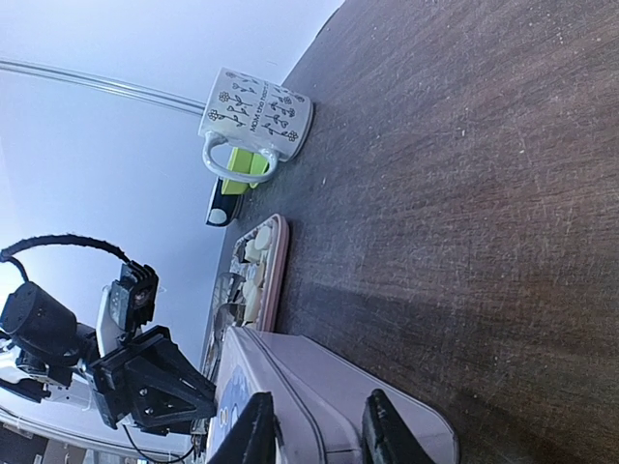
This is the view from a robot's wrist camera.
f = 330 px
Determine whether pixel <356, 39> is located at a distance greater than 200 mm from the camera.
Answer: Yep
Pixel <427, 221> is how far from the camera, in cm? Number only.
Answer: 15.2
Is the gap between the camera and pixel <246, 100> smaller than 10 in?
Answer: Nope
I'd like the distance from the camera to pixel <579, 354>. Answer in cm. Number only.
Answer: 6.9
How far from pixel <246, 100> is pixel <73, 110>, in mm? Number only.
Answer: 754
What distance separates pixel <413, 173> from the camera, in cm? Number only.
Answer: 17.0
